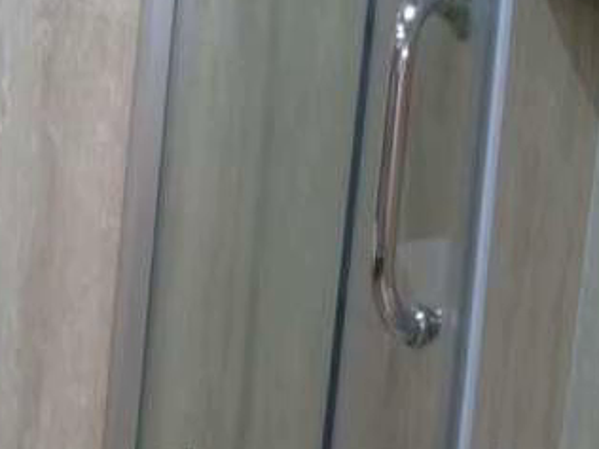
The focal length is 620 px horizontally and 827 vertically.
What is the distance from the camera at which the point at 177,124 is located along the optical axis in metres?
0.660

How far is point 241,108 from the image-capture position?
2.318 feet

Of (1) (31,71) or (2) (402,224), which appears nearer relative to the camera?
(2) (402,224)

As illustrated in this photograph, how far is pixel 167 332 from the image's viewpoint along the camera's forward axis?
2.182ft

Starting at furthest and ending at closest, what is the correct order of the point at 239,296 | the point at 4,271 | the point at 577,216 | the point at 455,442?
the point at 577,216
the point at 239,296
the point at 4,271
the point at 455,442

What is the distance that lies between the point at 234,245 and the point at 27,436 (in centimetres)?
26.8

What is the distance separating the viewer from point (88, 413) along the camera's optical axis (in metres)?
0.673

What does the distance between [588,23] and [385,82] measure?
2.920 feet

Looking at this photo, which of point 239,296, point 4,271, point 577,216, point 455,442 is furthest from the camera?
point 577,216

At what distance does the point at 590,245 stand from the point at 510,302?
20.5 cm

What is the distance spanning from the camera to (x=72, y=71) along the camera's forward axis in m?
0.644

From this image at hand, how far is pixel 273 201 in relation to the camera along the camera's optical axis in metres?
0.737

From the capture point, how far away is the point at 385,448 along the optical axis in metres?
0.347

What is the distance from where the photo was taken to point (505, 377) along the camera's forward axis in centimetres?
103.5

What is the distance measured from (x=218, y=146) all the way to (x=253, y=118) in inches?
1.98

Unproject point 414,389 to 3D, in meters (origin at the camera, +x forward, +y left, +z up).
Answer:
(0.340, -0.065, -0.069)

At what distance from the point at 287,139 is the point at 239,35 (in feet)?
0.348

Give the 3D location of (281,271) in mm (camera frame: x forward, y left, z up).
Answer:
(751, 20, -44)

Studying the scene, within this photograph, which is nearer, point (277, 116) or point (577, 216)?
point (277, 116)

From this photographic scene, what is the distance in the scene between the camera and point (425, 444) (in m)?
0.334

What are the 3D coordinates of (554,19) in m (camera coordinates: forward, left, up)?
(1.041, -0.433, 0.259)

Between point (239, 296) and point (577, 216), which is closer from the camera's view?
point (239, 296)

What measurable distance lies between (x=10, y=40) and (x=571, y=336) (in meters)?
0.975
